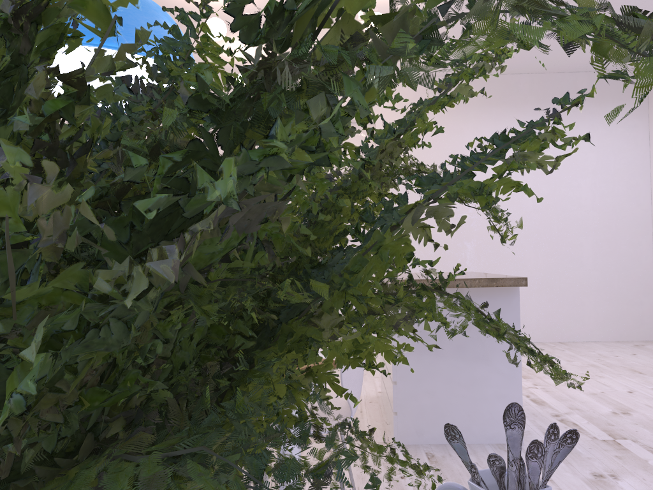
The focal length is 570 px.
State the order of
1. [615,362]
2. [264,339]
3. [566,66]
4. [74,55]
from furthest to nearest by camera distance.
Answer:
[566,66] → [615,362] → [74,55] → [264,339]

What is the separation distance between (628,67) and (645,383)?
3.61 m

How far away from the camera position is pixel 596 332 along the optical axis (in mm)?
6092

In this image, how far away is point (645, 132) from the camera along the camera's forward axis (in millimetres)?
6128

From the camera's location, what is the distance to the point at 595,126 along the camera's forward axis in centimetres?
615

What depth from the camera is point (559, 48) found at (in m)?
5.44

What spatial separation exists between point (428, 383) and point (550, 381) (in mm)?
1821

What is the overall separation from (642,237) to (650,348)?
1.22 metres

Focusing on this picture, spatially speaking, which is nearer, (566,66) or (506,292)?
(506,292)

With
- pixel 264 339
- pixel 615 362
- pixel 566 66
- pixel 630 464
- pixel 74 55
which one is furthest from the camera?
pixel 566 66

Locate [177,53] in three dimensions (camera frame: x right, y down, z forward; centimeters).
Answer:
(-7, -9, 26)

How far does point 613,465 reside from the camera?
8.33ft

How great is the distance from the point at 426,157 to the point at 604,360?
8.81 feet

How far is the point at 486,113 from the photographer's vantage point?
6.19 meters

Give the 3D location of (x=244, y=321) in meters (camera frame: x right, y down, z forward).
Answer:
(-0.03, 0.03, 0.20)

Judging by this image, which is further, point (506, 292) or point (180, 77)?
point (506, 292)

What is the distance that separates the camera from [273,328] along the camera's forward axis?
0.67 feet

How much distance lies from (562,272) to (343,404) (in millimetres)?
4826

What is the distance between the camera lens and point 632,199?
241 inches

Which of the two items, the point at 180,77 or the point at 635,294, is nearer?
the point at 180,77

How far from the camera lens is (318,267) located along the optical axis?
21 centimetres

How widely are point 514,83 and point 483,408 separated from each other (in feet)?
14.4

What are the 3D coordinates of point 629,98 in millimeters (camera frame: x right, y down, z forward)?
(3286, -1590, 6142)
